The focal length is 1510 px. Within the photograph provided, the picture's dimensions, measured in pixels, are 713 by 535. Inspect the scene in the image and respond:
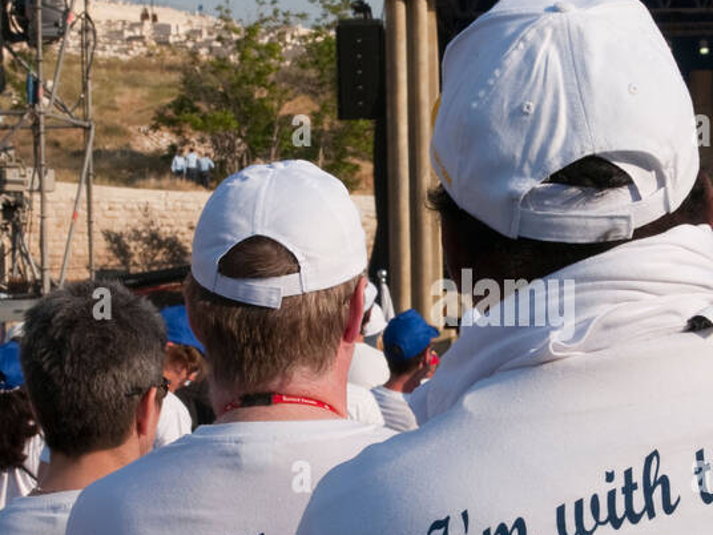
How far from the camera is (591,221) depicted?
1.44m

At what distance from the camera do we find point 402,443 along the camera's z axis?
1399 mm

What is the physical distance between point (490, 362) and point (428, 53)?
2030 centimetres

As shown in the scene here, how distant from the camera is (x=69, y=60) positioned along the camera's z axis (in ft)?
199

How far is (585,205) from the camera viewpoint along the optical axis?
4.74 feet

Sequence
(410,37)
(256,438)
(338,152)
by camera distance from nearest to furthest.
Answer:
(256,438)
(410,37)
(338,152)

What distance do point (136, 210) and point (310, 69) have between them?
981 cm

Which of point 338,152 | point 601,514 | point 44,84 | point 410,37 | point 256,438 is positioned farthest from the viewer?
point 338,152

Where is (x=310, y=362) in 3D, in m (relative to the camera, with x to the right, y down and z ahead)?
(-0.07, 0.14, 2.29)

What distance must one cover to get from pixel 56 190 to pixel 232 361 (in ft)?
127

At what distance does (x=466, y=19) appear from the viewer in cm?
2255

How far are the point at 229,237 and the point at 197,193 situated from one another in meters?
43.4

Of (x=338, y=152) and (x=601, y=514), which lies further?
(x=338, y=152)

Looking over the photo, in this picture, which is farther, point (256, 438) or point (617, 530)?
point (256, 438)

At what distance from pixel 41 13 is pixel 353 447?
1409 centimetres

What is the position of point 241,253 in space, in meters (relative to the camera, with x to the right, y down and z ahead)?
(-0.17, -0.02, 2.29)

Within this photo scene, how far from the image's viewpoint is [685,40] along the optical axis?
24160mm

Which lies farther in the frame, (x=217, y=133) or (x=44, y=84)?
(x=217, y=133)

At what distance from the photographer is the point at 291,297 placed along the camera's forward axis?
7.49 ft

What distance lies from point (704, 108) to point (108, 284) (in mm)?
23277

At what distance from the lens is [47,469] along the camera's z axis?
9.19ft

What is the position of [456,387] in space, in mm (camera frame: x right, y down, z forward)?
(98, 118, 1471)

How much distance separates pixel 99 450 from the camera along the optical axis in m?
2.72
